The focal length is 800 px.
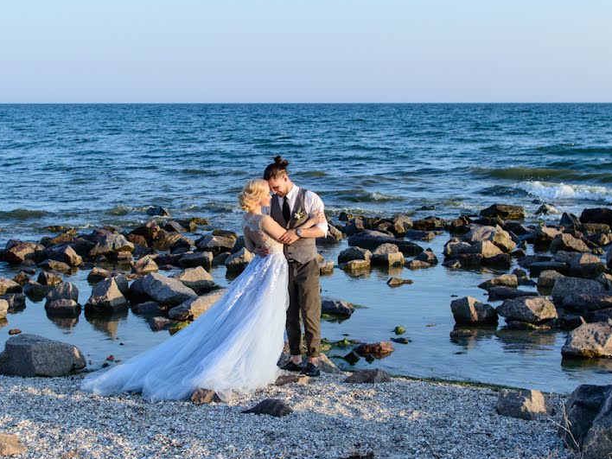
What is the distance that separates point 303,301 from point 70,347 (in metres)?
2.90

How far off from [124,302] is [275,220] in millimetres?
5151

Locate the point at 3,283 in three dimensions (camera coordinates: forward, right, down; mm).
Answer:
(14056, -5371, 950)

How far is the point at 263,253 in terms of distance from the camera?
858 cm

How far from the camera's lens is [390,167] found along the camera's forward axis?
37013 millimetres

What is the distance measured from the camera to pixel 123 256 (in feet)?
58.3

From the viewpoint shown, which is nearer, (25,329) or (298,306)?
(298,306)

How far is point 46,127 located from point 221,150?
1327 inches

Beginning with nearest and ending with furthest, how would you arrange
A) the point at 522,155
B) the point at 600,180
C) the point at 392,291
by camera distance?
the point at 392,291
the point at 600,180
the point at 522,155

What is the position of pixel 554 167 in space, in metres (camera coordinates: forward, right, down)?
(35.29, 11.01, -2.76)

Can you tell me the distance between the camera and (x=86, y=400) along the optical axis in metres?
7.69

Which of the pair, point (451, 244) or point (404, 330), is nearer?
point (404, 330)

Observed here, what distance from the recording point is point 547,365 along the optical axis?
9.88 metres

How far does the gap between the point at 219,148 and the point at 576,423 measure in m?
43.5

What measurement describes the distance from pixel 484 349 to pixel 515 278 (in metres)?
4.14

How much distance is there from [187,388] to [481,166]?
30293 millimetres

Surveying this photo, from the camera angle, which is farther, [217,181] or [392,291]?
[217,181]

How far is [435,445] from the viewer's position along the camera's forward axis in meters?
6.53

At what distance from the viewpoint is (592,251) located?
57.9 ft

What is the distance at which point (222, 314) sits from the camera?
8.40 metres

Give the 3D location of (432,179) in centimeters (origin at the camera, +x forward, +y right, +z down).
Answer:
(3300, 525, -208)

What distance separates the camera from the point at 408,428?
22.9ft

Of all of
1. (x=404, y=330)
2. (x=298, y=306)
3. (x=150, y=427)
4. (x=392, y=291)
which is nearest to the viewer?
(x=150, y=427)
